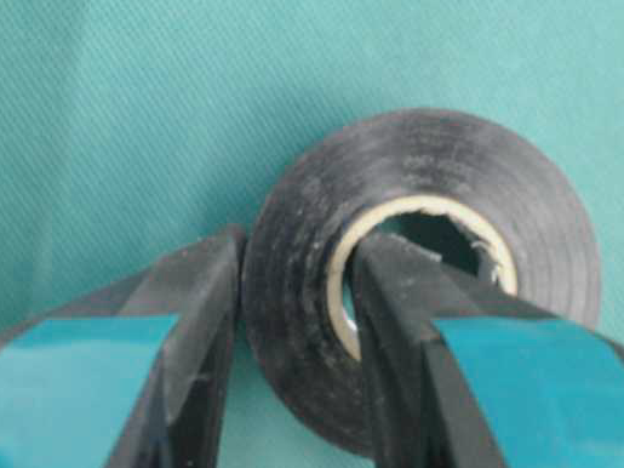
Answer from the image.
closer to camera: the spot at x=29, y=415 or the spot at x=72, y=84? The spot at x=29, y=415 is closer.
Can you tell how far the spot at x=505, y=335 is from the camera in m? Somewhere near 0.087 meters.
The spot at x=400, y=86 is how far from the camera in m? 0.163 meters or so.
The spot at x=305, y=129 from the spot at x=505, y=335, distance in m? Around 0.084 meters.
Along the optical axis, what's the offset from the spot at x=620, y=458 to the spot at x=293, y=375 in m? About 0.073 meters further away.
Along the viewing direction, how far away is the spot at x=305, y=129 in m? Looks like 0.161 meters.
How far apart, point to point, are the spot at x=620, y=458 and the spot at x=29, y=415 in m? About 0.054 meters, straight-line.
